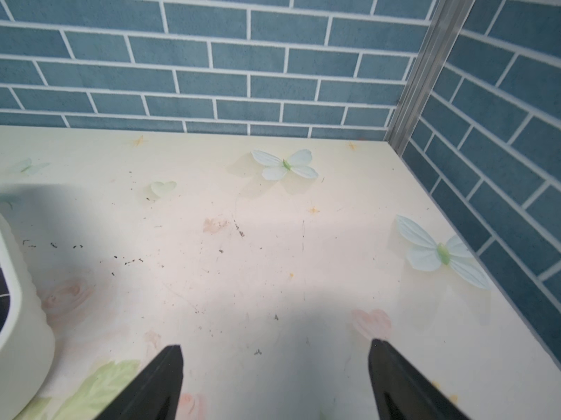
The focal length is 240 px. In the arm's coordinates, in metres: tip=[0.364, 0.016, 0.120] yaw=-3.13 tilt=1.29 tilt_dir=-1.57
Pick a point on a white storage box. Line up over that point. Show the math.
White storage box: pixel (4, 382)
Going straight down, the gripper lands at: (261, 415)
Error right in the picture ~ -0.155 m
Error up in the picture ~ 0.004 m
Picture right, in the arm's axes = (cos(yaw), sin(yaw)) = (cos(-3.13), sin(-3.13)) = (-1.000, -0.012)
Picture up, in the arm's axes = (-sin(yaw), cos(yaw)) = (0.012, -1.000)
Move = error right * picture right + error up * picture up = -0.155 * (-1.000, -0.012) + 0.004 * (0.012, -1.000) = (0.155, -0.002) m
New position = tip + move = (0.364, 0.016) + (0.155, -0.002) = (0.519, 0.014) m
Length of the move = sqrt(0.155**2 + (-0.002)**2) = 0.155 m
Lined up before moving (within 0.02 m)? 0.155 >= 0.02, so no
